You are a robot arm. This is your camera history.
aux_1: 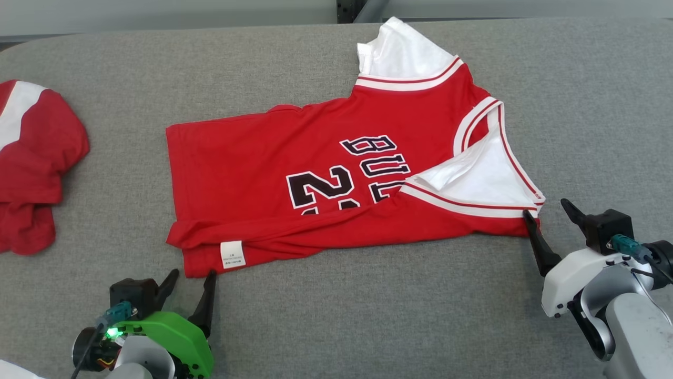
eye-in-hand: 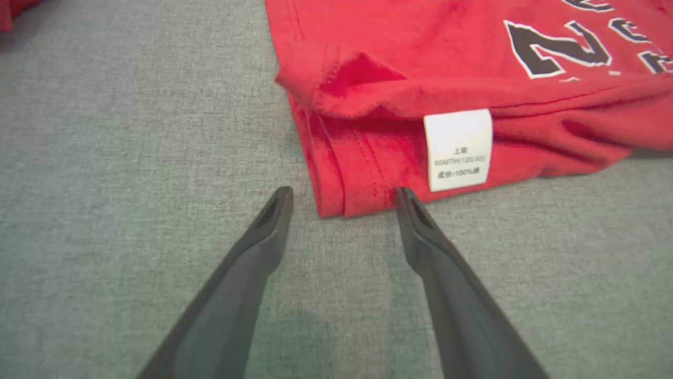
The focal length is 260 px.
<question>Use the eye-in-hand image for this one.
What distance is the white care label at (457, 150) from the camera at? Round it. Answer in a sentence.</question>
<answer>Along the camera's viewing axis, the white care label at (457, 150) is 0.10 meters out.</answer>
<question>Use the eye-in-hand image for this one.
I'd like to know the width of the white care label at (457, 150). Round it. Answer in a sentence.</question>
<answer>A grasp on the white care label at (457, 150) requires a jaw opening of about 0.03 meters.</answer>
